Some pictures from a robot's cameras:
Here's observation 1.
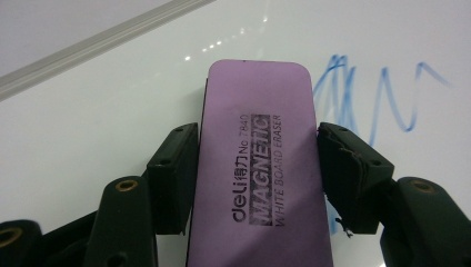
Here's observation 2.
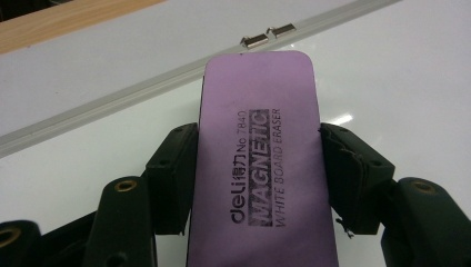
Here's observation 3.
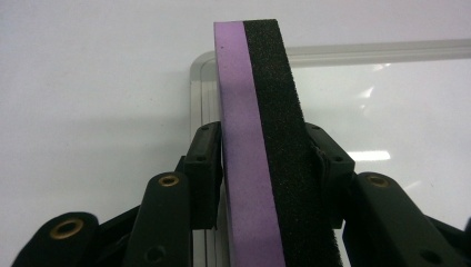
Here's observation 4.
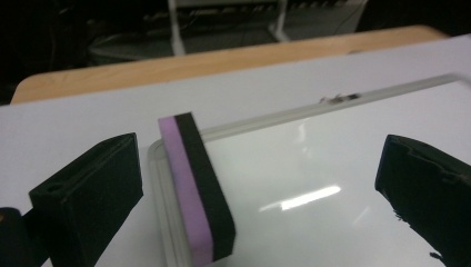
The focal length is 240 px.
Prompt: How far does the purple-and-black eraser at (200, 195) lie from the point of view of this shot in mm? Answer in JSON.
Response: {"value_mm": 148}

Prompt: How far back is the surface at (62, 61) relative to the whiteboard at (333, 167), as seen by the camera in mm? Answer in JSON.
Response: {"value_mm": 970}

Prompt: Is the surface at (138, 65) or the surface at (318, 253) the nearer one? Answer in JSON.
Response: {"value": "surface at (318, 253)"}

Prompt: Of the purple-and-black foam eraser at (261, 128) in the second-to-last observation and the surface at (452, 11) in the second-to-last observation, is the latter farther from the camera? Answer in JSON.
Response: {"value": true}

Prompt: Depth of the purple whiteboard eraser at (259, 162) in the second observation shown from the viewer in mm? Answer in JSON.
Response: {"value_mm": 86}

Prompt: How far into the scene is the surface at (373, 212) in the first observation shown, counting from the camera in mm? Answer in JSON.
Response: {"value_mm": 69}

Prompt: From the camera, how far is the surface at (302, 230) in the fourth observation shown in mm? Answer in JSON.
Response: {"value_mm": 187}

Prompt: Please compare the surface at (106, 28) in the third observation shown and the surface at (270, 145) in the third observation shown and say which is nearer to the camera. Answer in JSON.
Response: {"value": "surface at (270, 145) in the third observation shown"}

